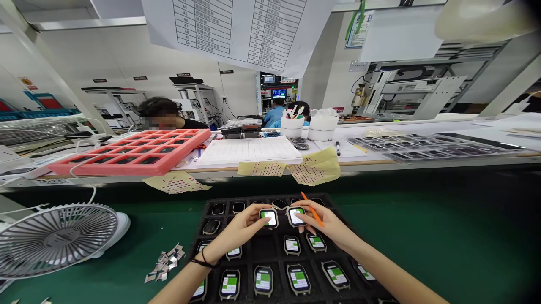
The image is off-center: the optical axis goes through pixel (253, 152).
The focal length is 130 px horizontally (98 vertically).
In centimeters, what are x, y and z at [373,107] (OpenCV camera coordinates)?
(113.9, -57.2, 127.6)

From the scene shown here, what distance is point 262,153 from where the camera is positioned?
1.345ft

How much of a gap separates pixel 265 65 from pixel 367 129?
2.040 ft

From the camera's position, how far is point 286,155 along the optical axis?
387mm

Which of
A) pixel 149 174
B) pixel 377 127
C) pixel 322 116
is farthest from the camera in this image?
pixel 377 127

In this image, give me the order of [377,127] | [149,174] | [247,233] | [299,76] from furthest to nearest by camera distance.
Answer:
[377,127], [149,174], [247,233], [299,76]

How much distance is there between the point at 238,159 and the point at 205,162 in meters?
0.092

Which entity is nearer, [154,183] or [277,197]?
[154,183]

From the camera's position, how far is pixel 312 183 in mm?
408

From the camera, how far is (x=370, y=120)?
3.383 ft

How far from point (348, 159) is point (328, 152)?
10.7 cm

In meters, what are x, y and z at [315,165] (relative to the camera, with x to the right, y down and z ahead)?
(0.159, 0.041, 0.343)

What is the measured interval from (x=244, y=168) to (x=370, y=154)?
1.168 ft

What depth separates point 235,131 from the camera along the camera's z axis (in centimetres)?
55.9

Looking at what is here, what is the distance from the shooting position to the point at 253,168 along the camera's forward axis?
352mm

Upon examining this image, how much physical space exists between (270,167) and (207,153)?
0.216 meters

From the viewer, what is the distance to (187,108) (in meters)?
2.252

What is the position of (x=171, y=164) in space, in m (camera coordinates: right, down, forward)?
(-0.219, 0.040, 0.363)

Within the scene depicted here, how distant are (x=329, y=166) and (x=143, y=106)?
115.5 cm

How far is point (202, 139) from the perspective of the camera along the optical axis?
0.549 meters

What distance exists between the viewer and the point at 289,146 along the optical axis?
17.78 inches

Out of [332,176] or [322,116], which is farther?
[322,116]
